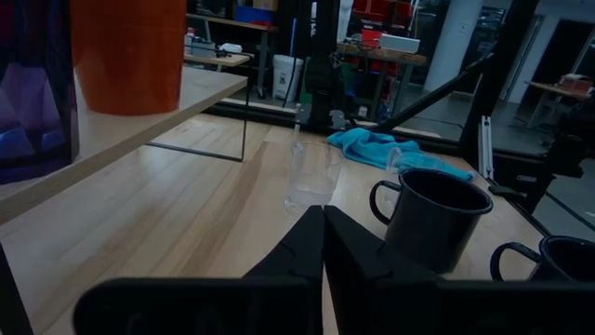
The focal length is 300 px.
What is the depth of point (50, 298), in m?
0.25
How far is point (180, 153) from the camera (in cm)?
53.7
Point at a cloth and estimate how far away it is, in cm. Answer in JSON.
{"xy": [366, 145], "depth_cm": 63.1}
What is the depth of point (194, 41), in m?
2.34
